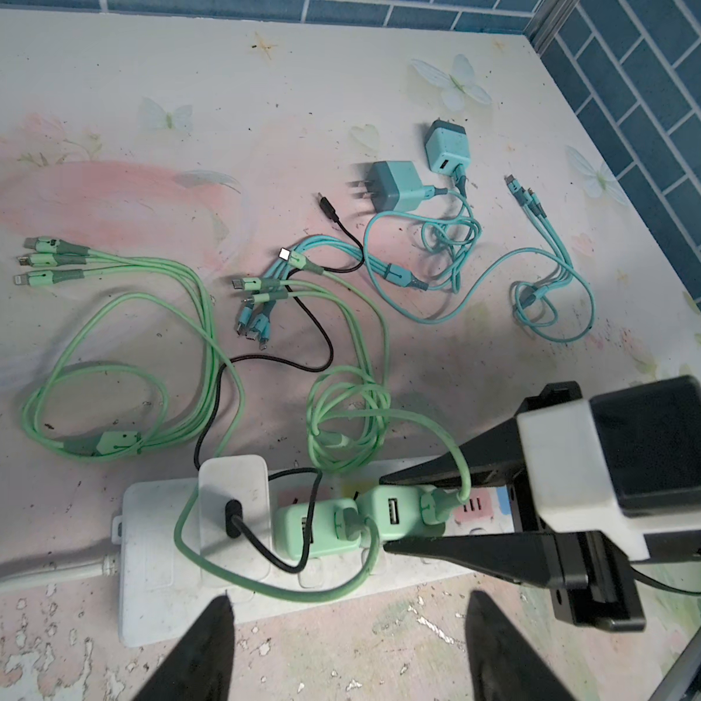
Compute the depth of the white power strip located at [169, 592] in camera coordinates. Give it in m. Along the camera's viewing axis, the white power strip located at [169, 592] is 0.209 meters out.
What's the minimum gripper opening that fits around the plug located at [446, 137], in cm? A grasp on the plug located at [446, 137] requires a jaw opening of about 4.7 centimeters.
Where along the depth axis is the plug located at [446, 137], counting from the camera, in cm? The depth of the plug located at [446, 137] is 42.6 centimeters.
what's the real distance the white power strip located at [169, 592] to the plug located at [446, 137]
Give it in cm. A string stretched from the white power strip located at [169, 592] to the plug located at [446, 137] would measure 46.0 centimeters.
